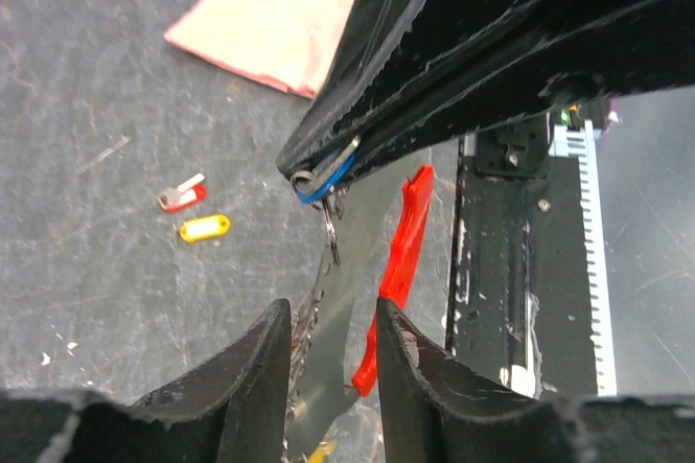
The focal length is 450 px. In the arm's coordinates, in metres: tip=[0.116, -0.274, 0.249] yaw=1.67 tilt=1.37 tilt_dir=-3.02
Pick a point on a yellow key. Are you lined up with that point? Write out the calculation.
Yellow key: at (209, 227)
Going straight down, the gripper lands at: (369, 414)
Gap right in the image ≈ -0.149 m
Gap up in the image ≈ 0.177 m
Image right, in the arm's axes = (cos(yaw), sin(yaw)) = (cos(1.67), sin(1.67)) = (-0.099, 0.995)
Image up, in the arm's axes = (-sin(yaw), cos(yaw)) = (-0.995, -0.099)
Move = gap right * image right + gap up * image up = -0.149 * (-0.099, 0.995) + 0.177 * (-0.995, -0.099) = (-0.161, -0.166) m
New position = tip + move = (0.116, -0.274) + (-0.161, -0.166) = (-0.045, -0.440) m
Length of the move = sqrt((-0.161)^2 + (-0.166)^2) = 0.231 m
Lined up (within 0.02 m)? 0.231 >= 0.02, so no
